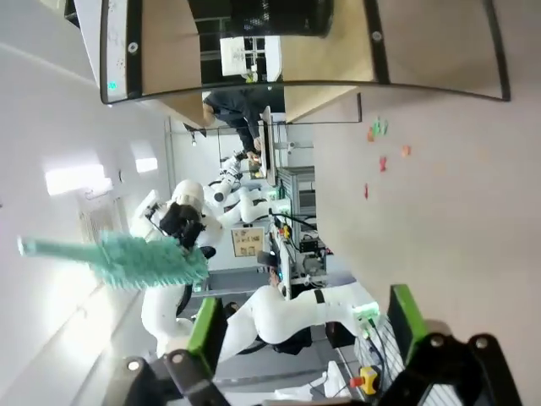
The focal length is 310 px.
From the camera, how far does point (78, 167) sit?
101.66 inches

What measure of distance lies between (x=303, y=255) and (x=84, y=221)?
207.7 centimetres

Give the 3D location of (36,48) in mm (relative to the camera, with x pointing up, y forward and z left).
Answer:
(1331, 1757, 1859)

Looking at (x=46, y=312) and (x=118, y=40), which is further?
(x=46, y=312)

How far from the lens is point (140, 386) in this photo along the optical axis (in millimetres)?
82

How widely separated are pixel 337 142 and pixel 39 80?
8.130ft

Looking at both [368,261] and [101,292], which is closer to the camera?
[368,261]

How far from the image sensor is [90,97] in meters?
2.811

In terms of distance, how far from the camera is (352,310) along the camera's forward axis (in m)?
0.850

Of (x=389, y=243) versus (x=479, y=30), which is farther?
(x=389, y=243)

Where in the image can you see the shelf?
[169, 50]

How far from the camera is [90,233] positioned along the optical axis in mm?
2742

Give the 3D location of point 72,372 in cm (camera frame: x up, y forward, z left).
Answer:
(-130.3, 190.6, 155.1)

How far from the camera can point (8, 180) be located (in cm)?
157.4

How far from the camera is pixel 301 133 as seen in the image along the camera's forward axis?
10.137 ft

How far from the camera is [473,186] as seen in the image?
0.925 ft

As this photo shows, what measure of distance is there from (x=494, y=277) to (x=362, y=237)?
39.7 cm

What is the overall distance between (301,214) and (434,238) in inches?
79.39
